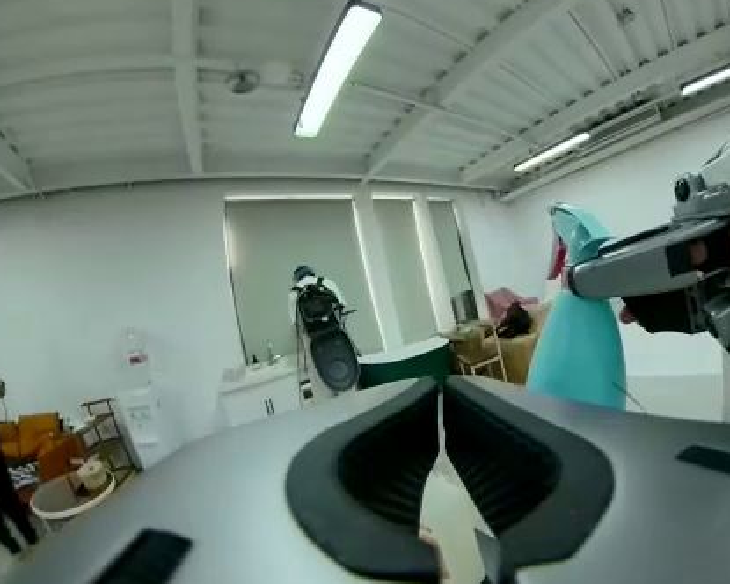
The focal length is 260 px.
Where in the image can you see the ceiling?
[132,18]

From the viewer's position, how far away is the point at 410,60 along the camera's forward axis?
1.508 meters

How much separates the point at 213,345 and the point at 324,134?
2.326 meters

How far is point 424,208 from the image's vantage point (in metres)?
3.741

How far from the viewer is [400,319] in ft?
11.386

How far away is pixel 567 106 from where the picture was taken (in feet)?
6.578

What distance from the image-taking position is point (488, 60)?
1302 millimetres

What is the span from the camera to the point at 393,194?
3565 millimetres

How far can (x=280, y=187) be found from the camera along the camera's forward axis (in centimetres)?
297.3

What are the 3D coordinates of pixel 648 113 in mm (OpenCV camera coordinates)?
(3533, -2239, 1663)

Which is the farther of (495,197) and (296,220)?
(495,197)

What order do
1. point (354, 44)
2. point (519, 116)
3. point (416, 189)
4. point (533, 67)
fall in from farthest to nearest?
1. point (416, 189)
2. point (519, 116)
3. point (533, 67)
4. point (354, 44)

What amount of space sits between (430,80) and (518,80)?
34.83 inches

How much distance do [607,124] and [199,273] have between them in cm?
523.7

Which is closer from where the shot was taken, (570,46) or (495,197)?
(570,46)

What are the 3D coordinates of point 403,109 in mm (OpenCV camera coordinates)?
(297, -1719, 2138)

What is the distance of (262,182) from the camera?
9.458 ft

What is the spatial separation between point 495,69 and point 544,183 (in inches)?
120.04
